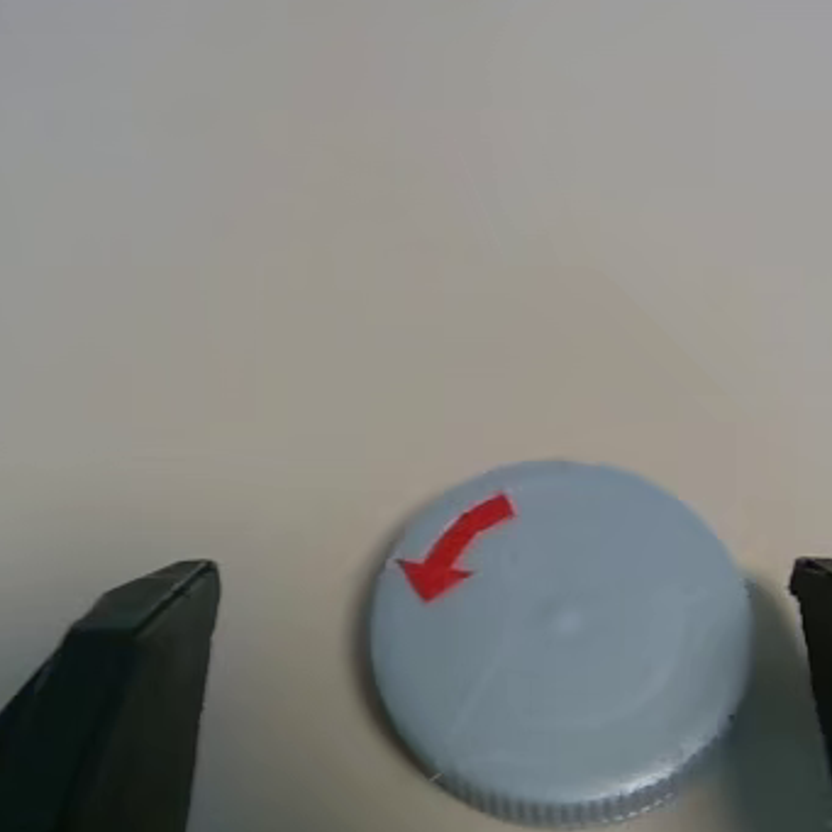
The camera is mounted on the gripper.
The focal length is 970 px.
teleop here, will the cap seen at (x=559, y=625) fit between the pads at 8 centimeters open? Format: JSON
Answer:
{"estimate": true}
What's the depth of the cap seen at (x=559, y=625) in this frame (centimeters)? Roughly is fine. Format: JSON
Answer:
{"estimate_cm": 13}
